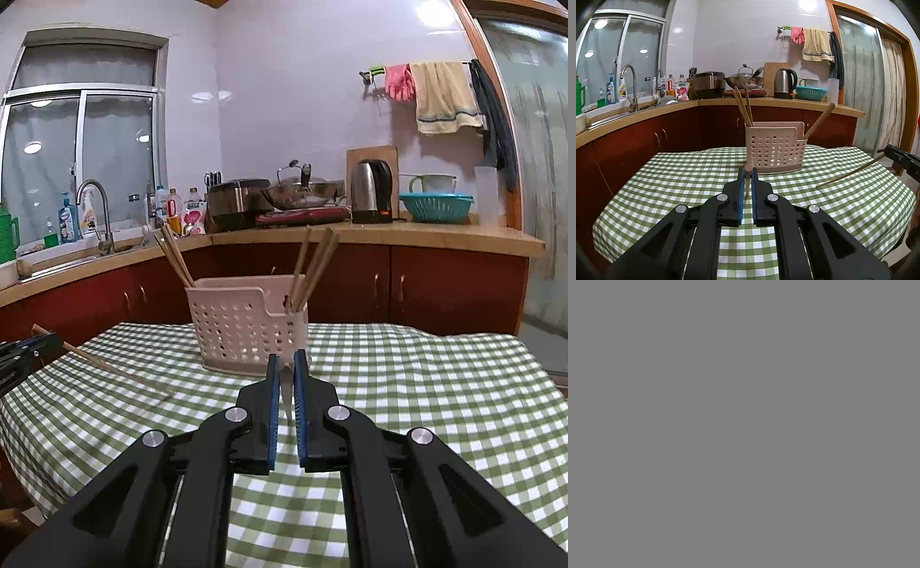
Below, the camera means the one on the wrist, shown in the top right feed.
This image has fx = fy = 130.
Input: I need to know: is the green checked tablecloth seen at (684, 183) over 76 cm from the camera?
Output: no
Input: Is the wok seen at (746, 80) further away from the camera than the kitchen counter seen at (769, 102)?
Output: yes
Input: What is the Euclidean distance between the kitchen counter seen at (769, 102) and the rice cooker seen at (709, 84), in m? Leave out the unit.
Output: 0.556
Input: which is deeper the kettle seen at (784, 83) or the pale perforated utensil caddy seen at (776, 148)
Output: kettle
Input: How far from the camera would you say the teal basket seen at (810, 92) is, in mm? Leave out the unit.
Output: 906
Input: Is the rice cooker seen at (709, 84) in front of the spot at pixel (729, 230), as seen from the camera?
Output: no
